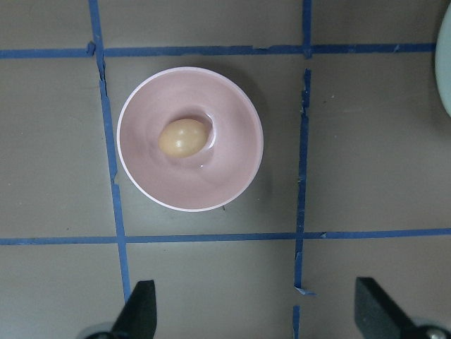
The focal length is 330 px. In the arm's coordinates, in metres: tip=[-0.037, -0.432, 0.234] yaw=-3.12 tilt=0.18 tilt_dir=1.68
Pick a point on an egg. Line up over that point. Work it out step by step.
Egg: pixel (184, 137)
Spot straight below the gripper: (235, 169)
Gap right in the image: about -0.054 m
Gap up in the image: about 0.038 m
Image right, in the arm's axes = (cos(yaw), sin(yaw)) = (cos(-3.12), sin(-3.12)) = (-1.000, -0.022)
Image up, in the arm's axes = (-sin(yaw), cos(yaw)) = (0.022, -1.000)
Move = gap right * image right + gap up * image up = -0.054 * (-1.000, -0.022) + 0.038 * (0.022, -1.000) = (0.055, -0.037) m
Goal = tip + move = (-0.037, -0.432) + (0.055, -0.037) = (0.018, -0.469) m
Distance to move = sqrt(0.055^2 + (-0.037)^2) = 0.066 m
Lined up before the move (within 0.02 m)? 0.066 >= 0.02, so no
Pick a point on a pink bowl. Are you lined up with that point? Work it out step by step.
Pink bowl: pixel (202, 181)
Spot straight below the gripper: (235, 169)
Gap right in the image: about -0.037 m
Gap up in the image: about -0.016 m
Image right, in the arm's axes = (cos(yaw), sin(yaw)) = (cos(-3.12), sin(-3.12)) = (-1.000, -0.022)
Image up, in the arm's axes = (-sin(yaw), cos(yaw)) = (0.022, -1.000)
Move = gap right * image right + gap up * image up = -0.037 * (-1.000, -0.022) + (-0.016) * (0.022, -1.000) = (0.037, 0.017) m
Goal = tip + move = (-0.037, -0.432) + (0.037, 0.017) = (0.000, -0.415) m
Distance to move = sqrt(0.037^2 + 0.017^2) = 0.041 m
Lined up (within 0.02 m)? 0.041 >= 0.02, so no
